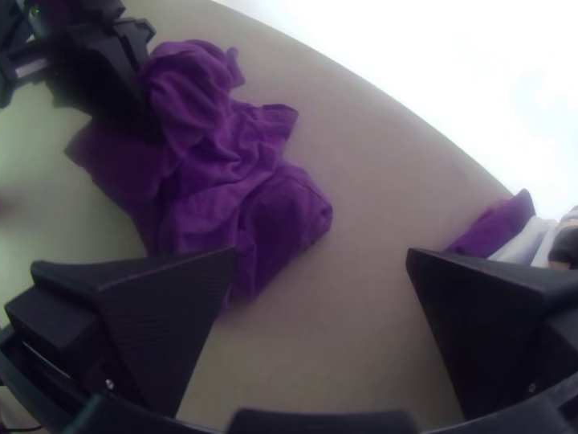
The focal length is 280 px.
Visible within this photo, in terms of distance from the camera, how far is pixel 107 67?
0.383ft

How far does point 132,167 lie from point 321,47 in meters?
0.35

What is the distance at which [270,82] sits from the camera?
0.35 meters

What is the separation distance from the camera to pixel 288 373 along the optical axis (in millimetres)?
258

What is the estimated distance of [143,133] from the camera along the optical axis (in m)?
0.15

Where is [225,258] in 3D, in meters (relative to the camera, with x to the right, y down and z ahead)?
(-0.023, 0.015, 0.100)

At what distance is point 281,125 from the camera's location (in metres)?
0.31

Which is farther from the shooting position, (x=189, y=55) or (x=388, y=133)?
(x=388, y=133)

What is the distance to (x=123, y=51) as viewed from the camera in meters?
0.13

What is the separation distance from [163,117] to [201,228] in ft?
0.24

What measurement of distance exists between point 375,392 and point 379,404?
18mm

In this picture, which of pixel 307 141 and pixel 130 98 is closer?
pixel 130 98

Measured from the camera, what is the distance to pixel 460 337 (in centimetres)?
6.6

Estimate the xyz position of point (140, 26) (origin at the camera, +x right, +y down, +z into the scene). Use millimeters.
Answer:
(-129, -148, 161)

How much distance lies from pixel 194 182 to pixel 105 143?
2.83 inches

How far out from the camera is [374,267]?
0.28 metres

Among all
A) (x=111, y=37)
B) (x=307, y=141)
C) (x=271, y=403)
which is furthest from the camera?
(x=307, y=141)

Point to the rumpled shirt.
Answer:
(219, 178)
